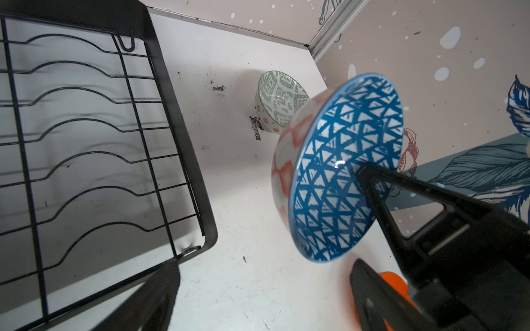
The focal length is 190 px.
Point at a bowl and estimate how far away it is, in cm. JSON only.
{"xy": [345, 131], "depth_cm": 16.1}
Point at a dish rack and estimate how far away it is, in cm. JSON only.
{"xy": [103, 197], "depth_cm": 19.3}
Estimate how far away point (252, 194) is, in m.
0.29
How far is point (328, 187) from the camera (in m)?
0.17
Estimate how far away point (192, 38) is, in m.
0.34
